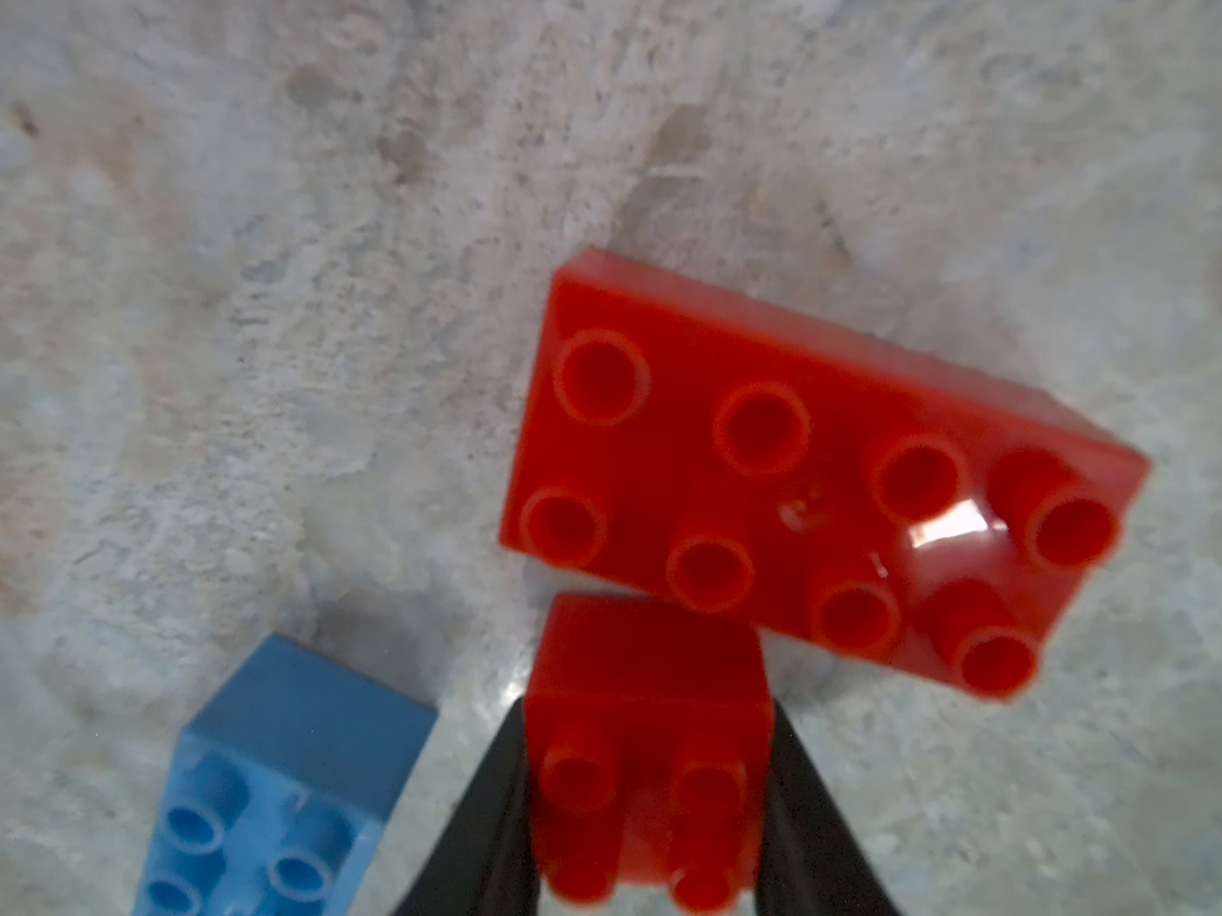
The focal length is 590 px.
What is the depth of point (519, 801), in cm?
7.5
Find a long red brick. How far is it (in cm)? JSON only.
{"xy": [810, 458], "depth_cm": 6.1}
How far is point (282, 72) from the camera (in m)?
0.07
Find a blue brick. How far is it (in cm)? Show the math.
Position in the image: (293, 738)
Edges: (173, 760), (373, 853)
Size in pixels = sqrt((373 - 173)**2 + (853 - 760)**2) = 221 px
Real size ~ 3.1 cm
Distance = focal length * real size / size in pixels = 590 * 3.1 / 221 = 8.3 cm
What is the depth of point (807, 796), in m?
0.07
